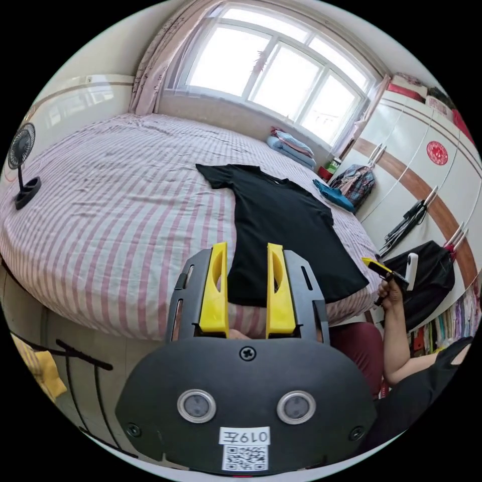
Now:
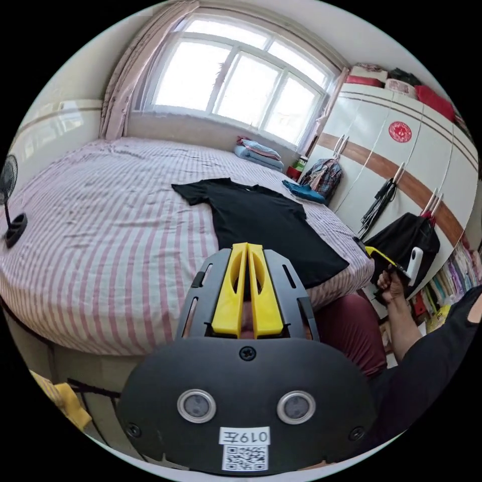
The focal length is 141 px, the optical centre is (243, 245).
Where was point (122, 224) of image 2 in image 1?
[135, 197]
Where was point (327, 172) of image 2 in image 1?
[359, 180]
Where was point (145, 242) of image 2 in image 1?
[156, 221]
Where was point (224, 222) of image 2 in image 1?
[247, 212]
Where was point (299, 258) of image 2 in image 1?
[319, 268]
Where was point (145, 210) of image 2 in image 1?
[163, 186]
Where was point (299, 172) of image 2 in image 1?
[331, 174]
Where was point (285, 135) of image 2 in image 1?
[321, 133]
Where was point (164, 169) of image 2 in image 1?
[191, 148]
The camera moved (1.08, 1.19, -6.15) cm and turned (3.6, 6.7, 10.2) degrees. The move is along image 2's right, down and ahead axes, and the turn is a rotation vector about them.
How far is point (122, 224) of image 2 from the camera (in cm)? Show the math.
Match in image 1: (135, 197)
Lens distortion: too large to triangulate
Estimated depth ≈ 45.6 cm
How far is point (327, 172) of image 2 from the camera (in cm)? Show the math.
Match in image 1: (359, 180)
Lens distortion: too large to triangulate
Estimated depth ≈ 218.2 cm
